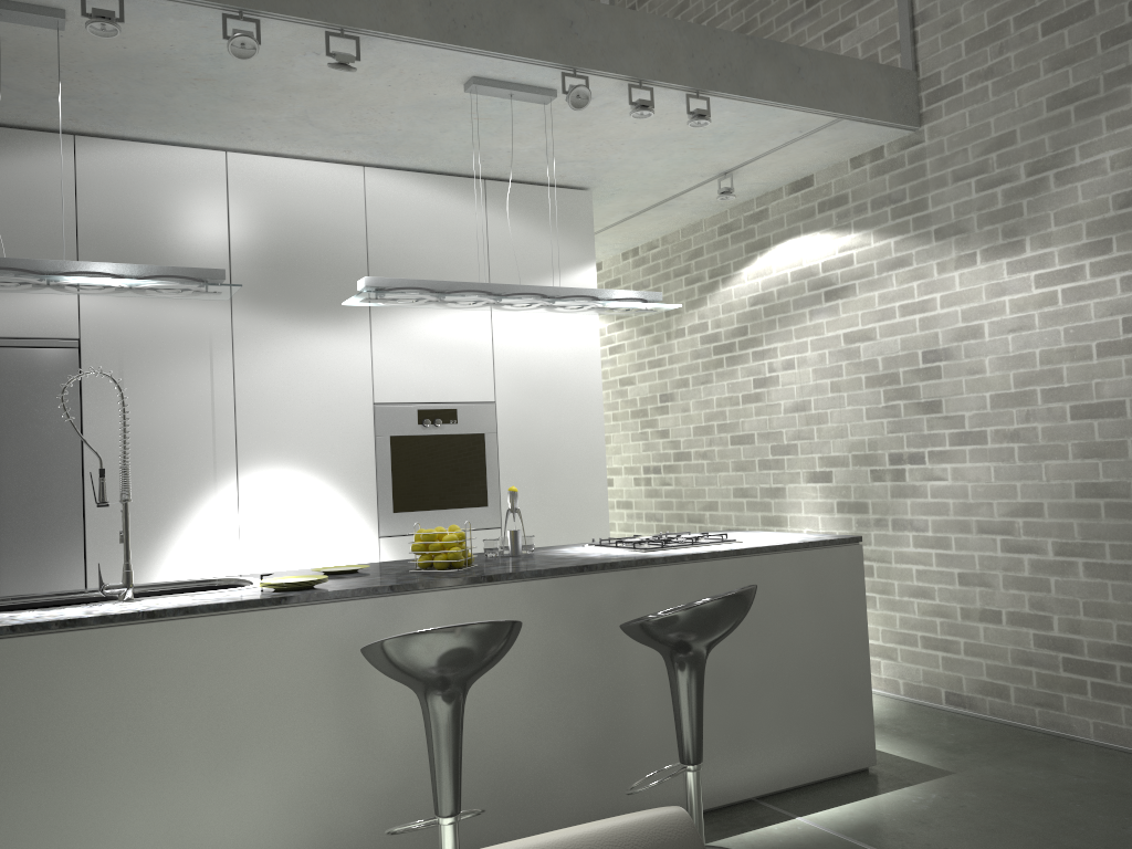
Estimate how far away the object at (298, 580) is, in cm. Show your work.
Edge pixels: (261, 580), (327, 579)
Real span: about 21.5 cm
Span in the image = sqrt((327 - 261)^2 + (580 - 579)^2) = 66 px
Focal length: about 980 px
Distance from the camera = focal length * real span / span in the image = 980 * 21.5 / 66 = 319.2 cm
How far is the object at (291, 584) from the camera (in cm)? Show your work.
Edge pixels: (261, 586), (326, 581)
Real span: about 21.3 cm
Span in the image = sqrt((326 - 261)^2 + (586 - 581)^2) = 65 px
Distance from the camera = focal length * real span / span in the image = 980 * 21.3 / 65 = 321.1 cm
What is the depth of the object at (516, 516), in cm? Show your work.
Edge pixels: (513, 486), (513, 556)
Real span: about 28.7 cm
Span in the image = 556 - 486 = 70 px
Distance from the camera = focal length * real span / span in the image = 980 * 28.7 / 70 = 401.8 cm
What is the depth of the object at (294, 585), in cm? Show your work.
Edge pixels: (261, 587), (325, 582)
Real span: about 20.9 cm
Span in the image = sqrt((325 - 261)^2 + (587 - 582)^2) = 64 px
Distance from the camera = focal length * real span / span in the image = 980 * 20.9 / 64 = 320.0 cm
